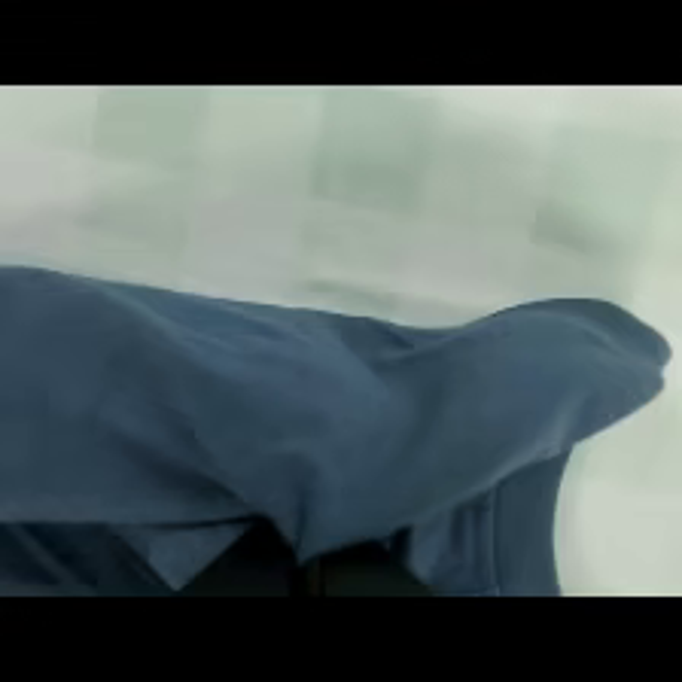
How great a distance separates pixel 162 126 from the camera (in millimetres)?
243

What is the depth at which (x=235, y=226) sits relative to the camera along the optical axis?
0.244 metres

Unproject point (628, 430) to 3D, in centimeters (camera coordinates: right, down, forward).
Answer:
(11.6, 1.8, 24.3)

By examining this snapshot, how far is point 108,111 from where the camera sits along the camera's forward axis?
24.5 cm

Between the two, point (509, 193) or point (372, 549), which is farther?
point (509, 193)

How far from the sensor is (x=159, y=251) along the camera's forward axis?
248 millimetres

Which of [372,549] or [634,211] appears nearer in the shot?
[372,549]

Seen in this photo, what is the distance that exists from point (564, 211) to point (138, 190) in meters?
0.146

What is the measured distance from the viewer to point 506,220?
23.5 cm

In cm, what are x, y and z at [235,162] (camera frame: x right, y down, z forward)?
(-2.1, -7.5, 24.2)

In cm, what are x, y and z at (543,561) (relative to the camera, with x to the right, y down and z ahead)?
(8.7, 6.4, 24.7)

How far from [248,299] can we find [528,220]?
0.099 m

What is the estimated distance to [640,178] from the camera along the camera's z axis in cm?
23.1

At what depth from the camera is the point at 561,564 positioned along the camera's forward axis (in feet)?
0.826

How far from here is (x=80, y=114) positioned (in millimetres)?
246

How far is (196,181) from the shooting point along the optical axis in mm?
244

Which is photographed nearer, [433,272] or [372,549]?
[372,549]

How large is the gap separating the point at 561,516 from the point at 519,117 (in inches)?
5.45

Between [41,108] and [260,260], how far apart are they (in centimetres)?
9.4

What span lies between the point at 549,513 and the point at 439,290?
8.7 cm
